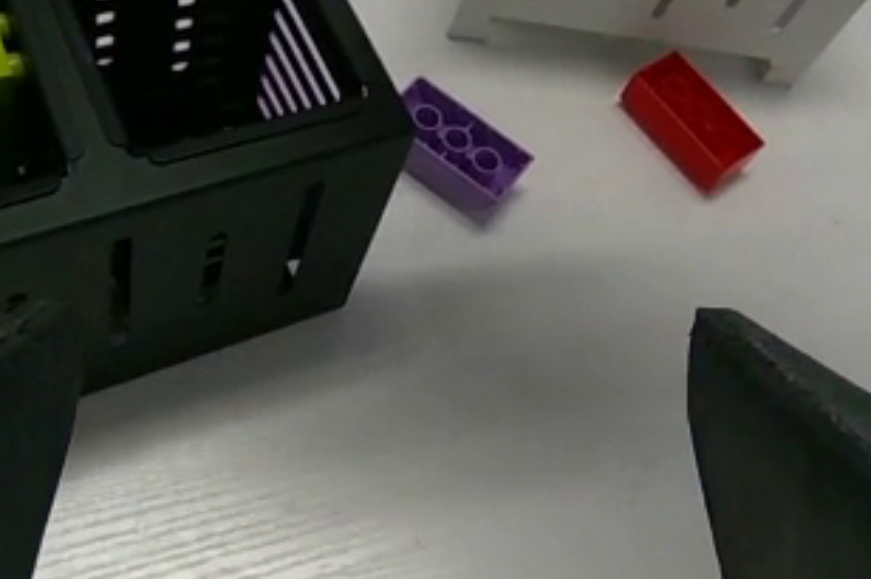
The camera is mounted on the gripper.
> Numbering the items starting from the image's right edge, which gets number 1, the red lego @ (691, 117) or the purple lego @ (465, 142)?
The red lego.
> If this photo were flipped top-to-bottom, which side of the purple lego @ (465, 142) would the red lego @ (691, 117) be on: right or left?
Right.
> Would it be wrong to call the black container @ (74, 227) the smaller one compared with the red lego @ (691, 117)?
Yes.
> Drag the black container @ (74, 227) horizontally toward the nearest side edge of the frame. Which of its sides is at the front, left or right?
Left.
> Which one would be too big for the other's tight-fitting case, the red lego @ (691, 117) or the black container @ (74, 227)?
The black container.
